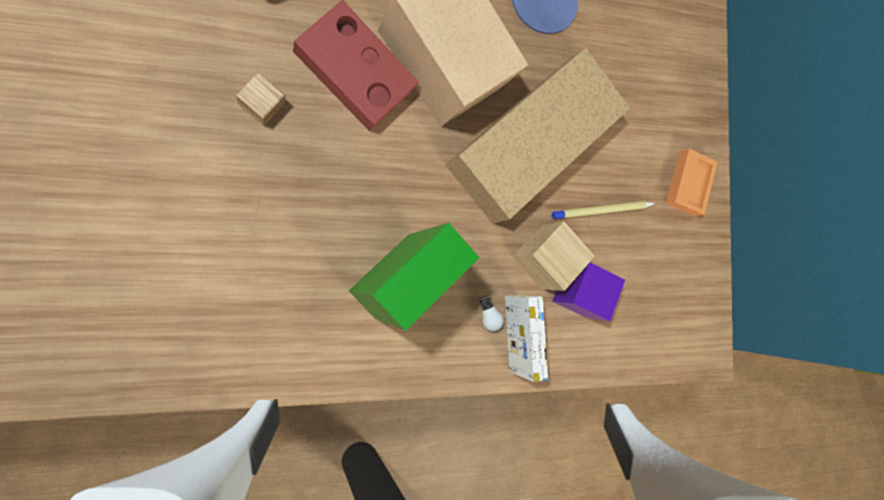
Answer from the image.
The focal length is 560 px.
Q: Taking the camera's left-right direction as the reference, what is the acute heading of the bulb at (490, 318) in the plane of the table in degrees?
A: 68
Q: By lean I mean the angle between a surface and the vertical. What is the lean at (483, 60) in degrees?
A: 90
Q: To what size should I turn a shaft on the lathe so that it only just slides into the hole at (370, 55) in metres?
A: 0.02
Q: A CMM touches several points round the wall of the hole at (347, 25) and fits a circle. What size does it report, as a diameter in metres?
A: 0.02
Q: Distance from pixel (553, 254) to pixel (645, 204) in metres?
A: 0.17
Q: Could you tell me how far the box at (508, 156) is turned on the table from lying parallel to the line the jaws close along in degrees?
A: 42
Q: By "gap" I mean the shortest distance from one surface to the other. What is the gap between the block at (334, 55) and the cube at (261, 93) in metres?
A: 0.05
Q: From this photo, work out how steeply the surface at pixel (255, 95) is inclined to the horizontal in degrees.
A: 0
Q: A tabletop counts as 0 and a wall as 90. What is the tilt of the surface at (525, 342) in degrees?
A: 89
